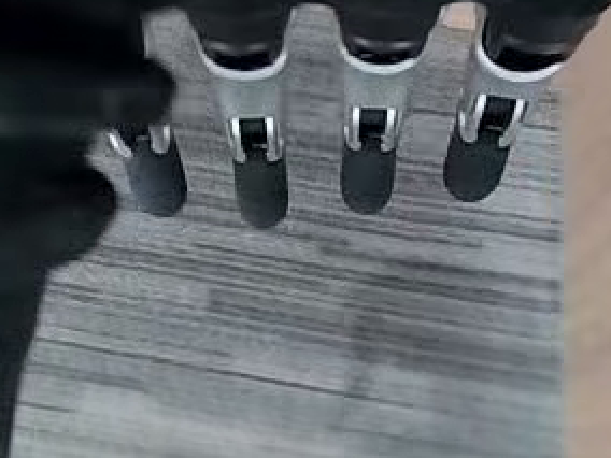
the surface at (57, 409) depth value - 55.4 centimetres.
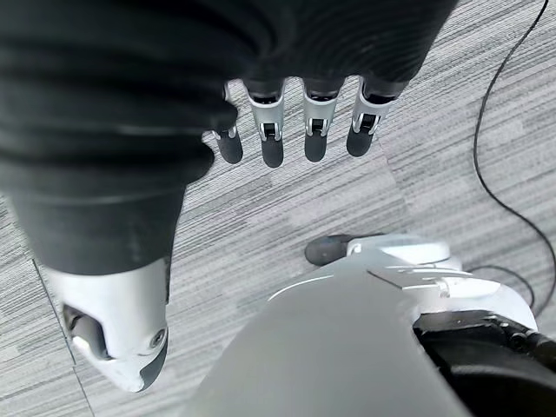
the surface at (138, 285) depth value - 7.1 centimetres.
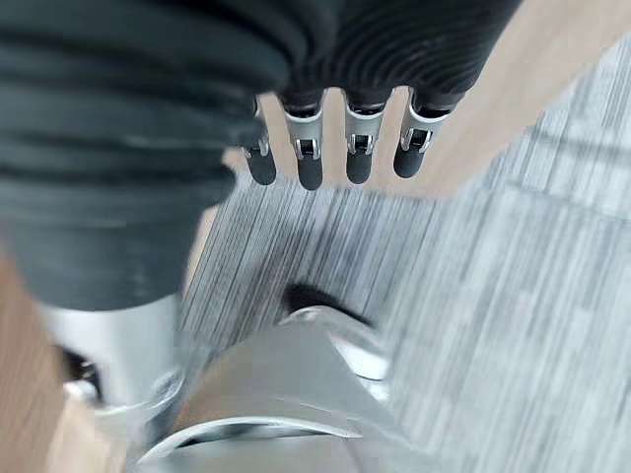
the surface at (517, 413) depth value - 50.6 centimetres.
